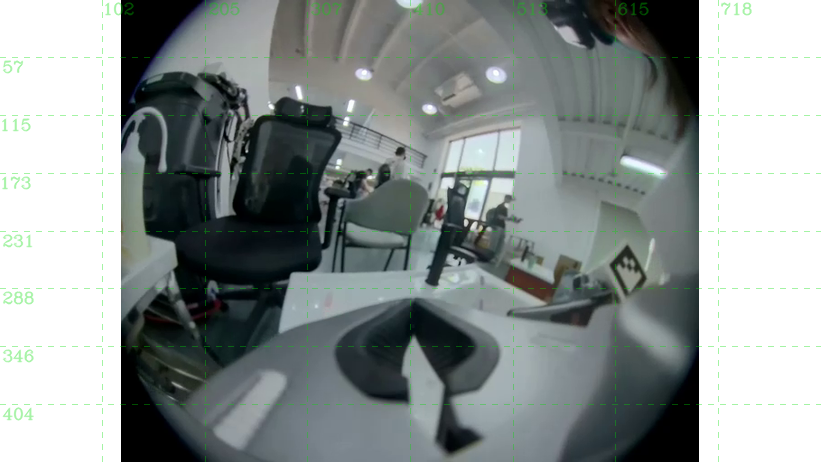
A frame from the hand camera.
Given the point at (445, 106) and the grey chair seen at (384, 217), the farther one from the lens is the point at (445, 106).
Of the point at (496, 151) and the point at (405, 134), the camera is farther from the point at (405, 134).
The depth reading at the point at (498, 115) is 3.5 meters.
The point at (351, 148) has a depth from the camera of 4.7 meters.
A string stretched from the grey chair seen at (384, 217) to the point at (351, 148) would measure 5.7 meters.
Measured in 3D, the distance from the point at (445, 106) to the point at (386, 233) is 6.5 meters.
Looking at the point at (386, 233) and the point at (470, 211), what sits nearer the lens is the point at (386, 233).
